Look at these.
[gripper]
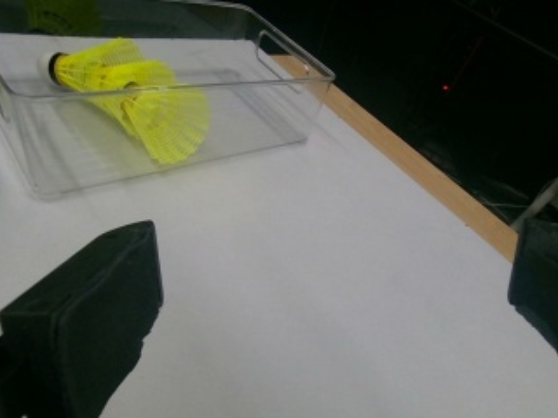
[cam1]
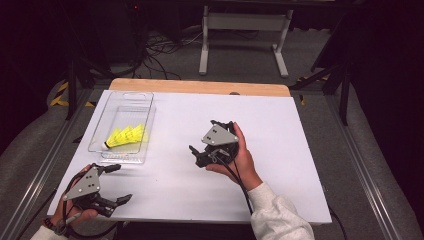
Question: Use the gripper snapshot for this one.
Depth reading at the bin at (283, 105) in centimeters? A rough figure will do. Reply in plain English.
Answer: That's 33 cm.

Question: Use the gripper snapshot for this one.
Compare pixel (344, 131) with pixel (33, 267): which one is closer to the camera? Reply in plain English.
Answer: The closer one is pixel (33, 267).

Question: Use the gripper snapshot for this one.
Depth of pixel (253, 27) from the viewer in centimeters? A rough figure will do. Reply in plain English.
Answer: 43 cm from the camera.

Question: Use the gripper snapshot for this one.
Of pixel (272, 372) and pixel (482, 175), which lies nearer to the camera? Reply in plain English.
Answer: The nearer one is pixel (272, 372).

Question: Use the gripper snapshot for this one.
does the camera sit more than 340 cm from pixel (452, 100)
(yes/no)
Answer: no

